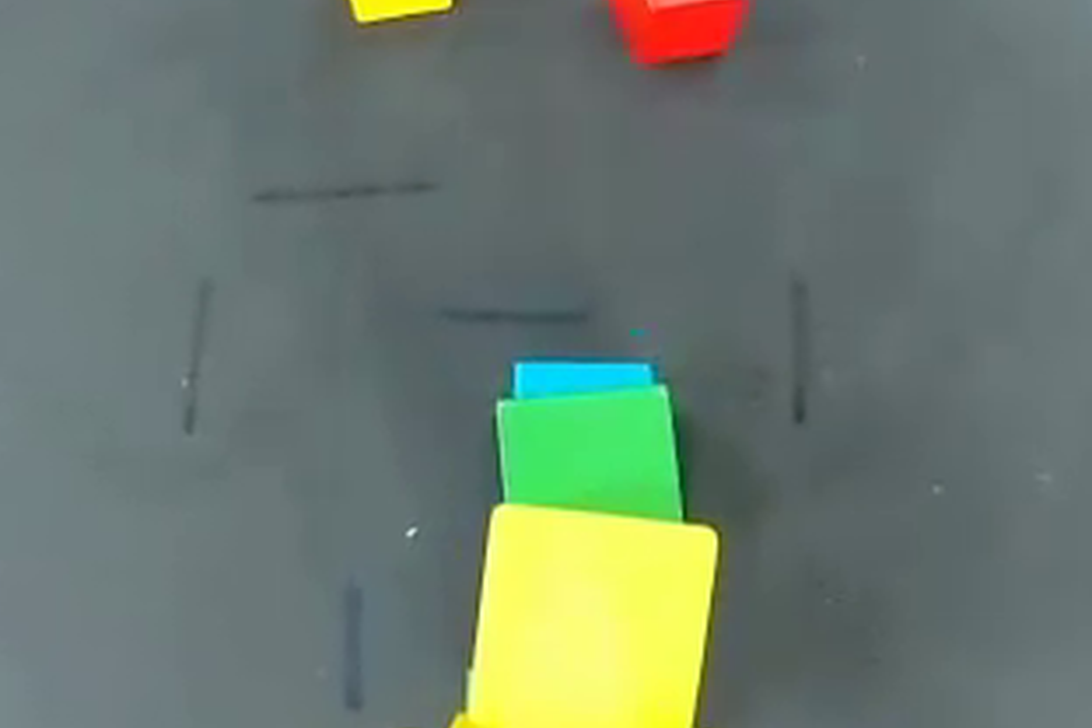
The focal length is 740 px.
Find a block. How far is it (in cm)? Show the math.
Position in the image: (596, 600)
Edge pixels: (481, 614), (703, 642)
Span in pixels = √((703 − 481)² + (642 − 614)²) = 224 px
Physical span ≈ 2.9 cm
Distance from the camera = focal length × physical span / span in pixels = 740 × 2.9 / 224 = 9.6 cm
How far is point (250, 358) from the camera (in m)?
0.182
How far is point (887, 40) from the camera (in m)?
0.202
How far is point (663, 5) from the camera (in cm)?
16.8
